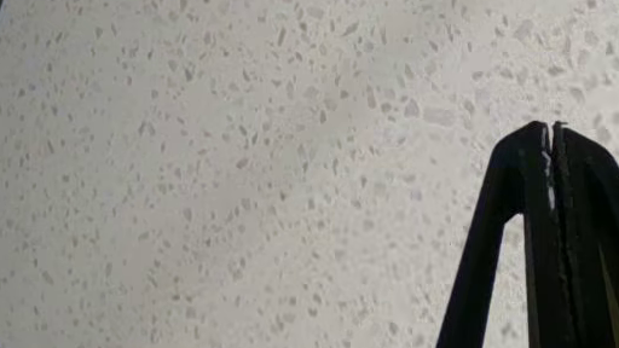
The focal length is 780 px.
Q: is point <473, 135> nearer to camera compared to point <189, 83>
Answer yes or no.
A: yes
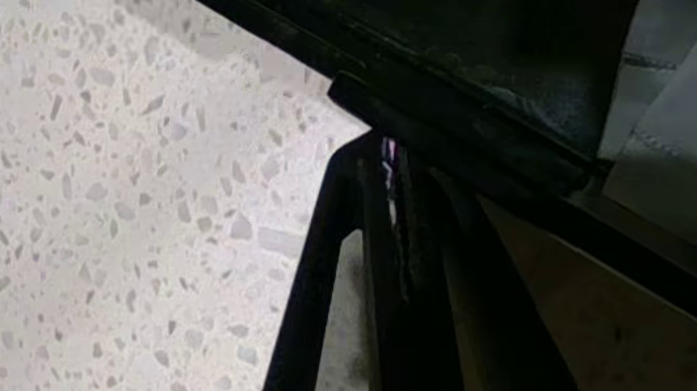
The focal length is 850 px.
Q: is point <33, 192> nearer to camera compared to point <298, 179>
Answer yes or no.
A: no
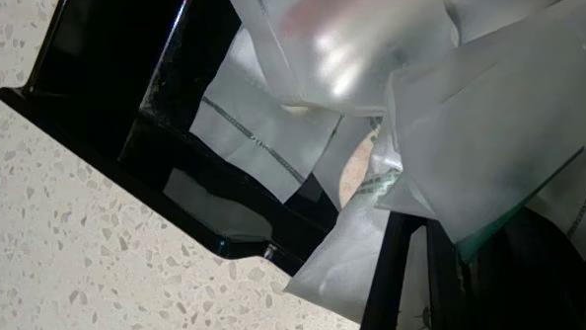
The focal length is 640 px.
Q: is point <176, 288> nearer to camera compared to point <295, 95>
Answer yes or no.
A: no
